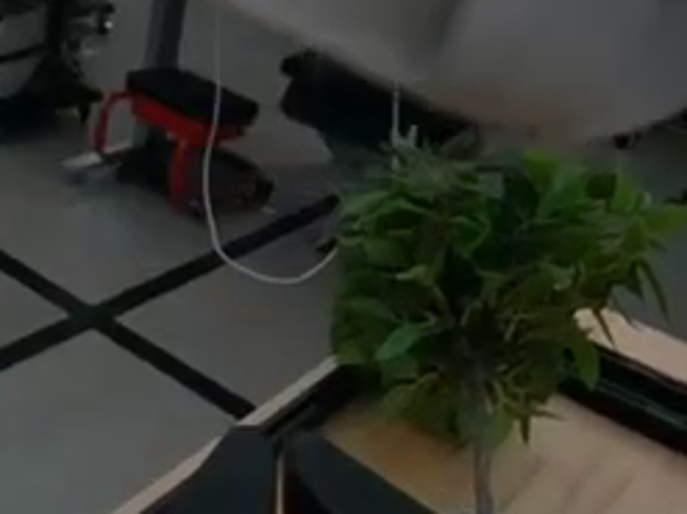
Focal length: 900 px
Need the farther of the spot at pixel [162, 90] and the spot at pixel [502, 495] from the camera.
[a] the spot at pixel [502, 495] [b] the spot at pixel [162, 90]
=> b
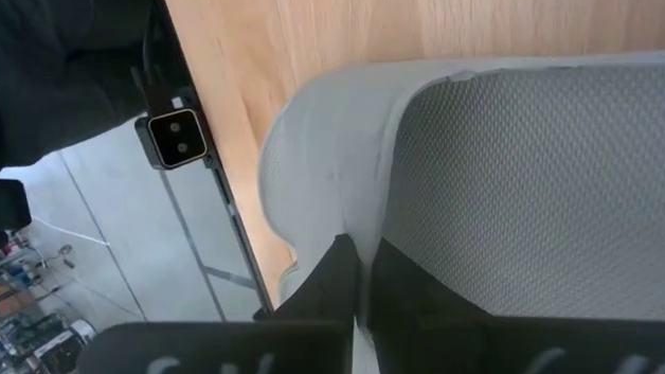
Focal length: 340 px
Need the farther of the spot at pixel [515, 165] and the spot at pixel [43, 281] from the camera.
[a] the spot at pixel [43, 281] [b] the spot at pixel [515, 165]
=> a
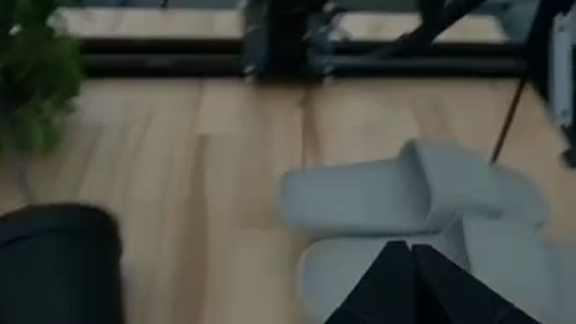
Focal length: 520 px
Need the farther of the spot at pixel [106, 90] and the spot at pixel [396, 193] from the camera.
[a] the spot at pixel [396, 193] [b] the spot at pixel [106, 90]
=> b
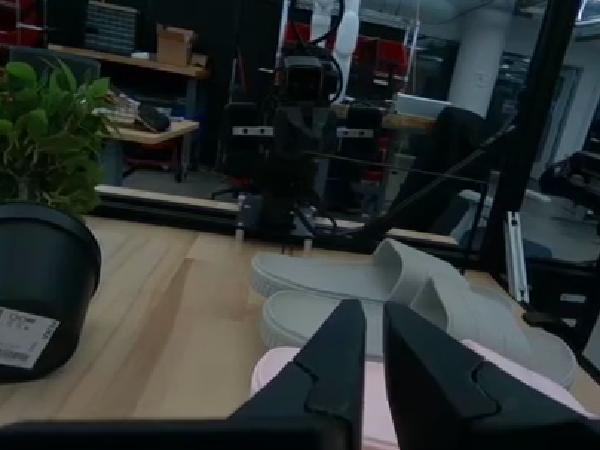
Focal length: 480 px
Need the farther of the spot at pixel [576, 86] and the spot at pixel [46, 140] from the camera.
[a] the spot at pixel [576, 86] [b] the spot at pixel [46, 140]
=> a
